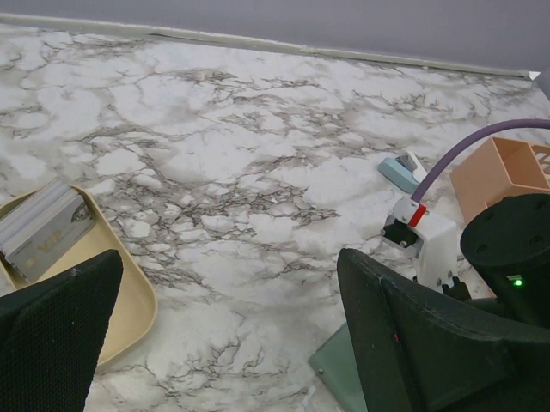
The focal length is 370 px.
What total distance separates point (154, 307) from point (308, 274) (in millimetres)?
183

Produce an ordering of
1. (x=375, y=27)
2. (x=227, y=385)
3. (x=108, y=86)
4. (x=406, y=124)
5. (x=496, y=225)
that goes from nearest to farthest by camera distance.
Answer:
(x=496, y=225) < (x=227, y=385) < (x=108, y=86) < (x=406, y=124) < (x=375, y=27)

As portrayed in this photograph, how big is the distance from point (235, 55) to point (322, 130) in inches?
7.78

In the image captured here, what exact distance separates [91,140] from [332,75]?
1.366 feet

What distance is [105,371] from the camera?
0.335 meters

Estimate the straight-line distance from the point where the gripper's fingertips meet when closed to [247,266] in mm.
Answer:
288

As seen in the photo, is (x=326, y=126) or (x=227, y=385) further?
(x=326, y=126)

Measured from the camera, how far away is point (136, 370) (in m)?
0.342

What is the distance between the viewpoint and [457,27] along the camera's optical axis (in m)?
0.735

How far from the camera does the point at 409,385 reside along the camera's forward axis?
89mm

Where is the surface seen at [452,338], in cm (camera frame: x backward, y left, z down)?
(-7.2, -3.3, 2.5)

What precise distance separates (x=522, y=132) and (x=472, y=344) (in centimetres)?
79.8

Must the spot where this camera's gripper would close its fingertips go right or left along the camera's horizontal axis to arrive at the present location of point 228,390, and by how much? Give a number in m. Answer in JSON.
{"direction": "left", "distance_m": 0.028}

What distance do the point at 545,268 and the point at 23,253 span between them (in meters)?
0.391

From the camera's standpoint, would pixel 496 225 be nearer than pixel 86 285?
No

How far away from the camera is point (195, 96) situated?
21.57 inches

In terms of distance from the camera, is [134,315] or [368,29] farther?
[368,29]

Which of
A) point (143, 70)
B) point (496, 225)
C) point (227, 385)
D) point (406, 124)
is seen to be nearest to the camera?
point (496, 225)

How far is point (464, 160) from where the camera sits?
634mm

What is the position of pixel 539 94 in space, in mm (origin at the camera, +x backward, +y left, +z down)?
(-813, -547, -231)

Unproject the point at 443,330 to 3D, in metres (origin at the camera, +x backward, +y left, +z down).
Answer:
(-0.075, -0.033, 0.024)

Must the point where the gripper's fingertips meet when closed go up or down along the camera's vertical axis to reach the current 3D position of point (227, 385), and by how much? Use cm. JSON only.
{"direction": "down", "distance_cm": 15.6}

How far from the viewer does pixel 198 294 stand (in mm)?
397

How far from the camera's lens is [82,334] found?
0.352 ft

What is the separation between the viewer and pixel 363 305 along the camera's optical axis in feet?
0.399

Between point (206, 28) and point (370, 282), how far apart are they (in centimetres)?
63.6

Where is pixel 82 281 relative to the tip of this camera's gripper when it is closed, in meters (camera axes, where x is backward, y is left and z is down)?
(0.040, 0.040, 0.003)
